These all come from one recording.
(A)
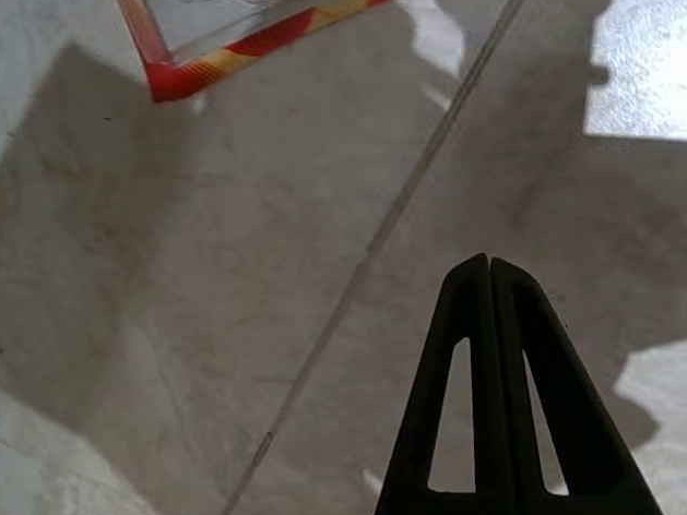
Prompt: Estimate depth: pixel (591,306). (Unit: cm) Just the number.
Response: 19.2

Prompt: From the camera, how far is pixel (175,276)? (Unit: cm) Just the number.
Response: 22.6

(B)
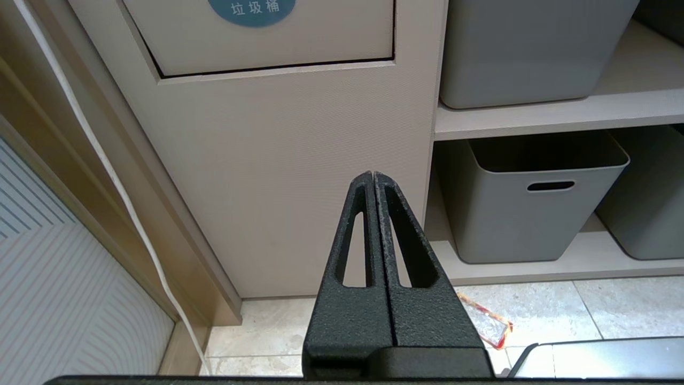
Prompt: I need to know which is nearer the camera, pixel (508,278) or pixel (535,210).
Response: pixel (535,210)

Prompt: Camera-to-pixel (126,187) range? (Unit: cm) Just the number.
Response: 48.6

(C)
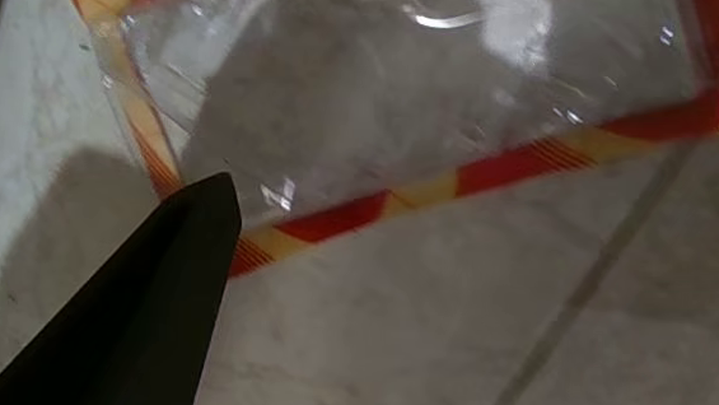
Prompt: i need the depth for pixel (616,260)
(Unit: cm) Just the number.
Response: 15.7

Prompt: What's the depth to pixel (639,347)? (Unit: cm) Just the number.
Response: 16.0

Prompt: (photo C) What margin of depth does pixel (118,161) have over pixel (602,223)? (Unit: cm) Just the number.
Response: 3.1

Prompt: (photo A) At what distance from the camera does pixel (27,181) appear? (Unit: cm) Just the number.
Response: 22.8

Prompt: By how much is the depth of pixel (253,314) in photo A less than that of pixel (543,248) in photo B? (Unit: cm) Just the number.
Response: 51.0

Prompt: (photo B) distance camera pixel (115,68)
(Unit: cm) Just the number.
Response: 41.0

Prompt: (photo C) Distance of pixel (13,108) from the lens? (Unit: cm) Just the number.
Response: 19.2

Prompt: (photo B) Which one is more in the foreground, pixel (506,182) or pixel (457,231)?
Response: pixel (506,182)

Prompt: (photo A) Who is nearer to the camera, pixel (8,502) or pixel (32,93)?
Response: pixel (32,93)

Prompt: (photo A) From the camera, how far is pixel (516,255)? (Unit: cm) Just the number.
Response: 19.5

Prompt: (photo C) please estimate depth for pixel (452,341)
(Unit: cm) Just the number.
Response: 17.3

